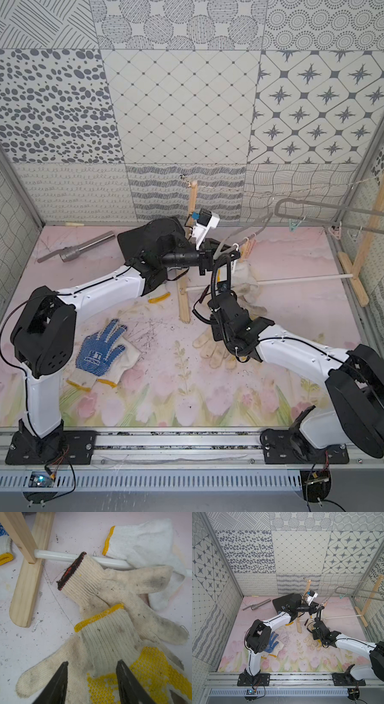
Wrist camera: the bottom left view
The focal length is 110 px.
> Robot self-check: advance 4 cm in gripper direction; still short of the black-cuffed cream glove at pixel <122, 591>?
yes
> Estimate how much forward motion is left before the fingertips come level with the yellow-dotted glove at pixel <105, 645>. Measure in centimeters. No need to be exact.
about 3 cm
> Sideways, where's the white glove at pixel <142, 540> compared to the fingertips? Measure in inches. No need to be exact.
right: 3 in
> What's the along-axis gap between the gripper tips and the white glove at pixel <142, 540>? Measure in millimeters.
about 139 mm
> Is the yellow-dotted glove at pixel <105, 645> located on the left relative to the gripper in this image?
no
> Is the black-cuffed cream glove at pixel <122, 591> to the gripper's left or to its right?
right
